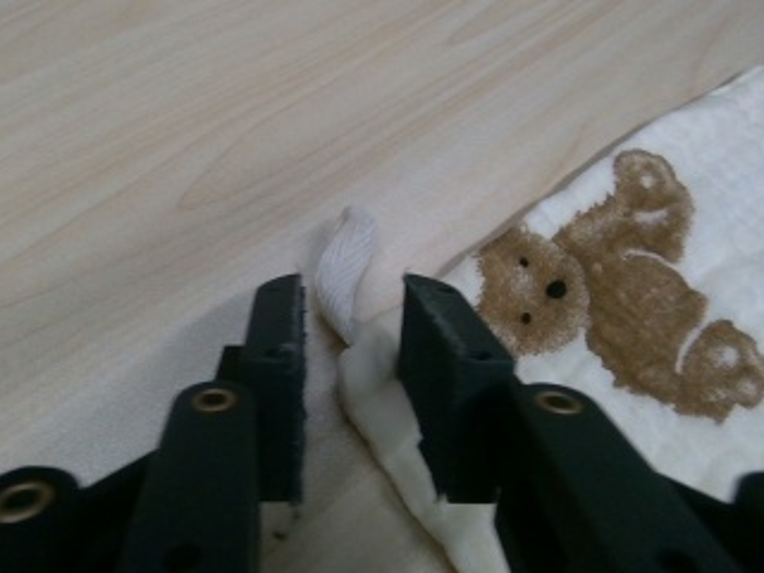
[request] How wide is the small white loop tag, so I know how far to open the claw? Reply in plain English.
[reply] Side to side, the width of the small white loop tag is about 11 millimeters.
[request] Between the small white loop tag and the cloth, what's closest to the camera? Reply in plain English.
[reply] Comparing how far the small white loop tag and the cloth are from the camera, the nearer is the small white loop tag.
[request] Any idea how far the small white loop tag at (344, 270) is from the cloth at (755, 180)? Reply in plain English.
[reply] Measured point to point, the small white loop tag and the cloth are 122 millimeters apart.
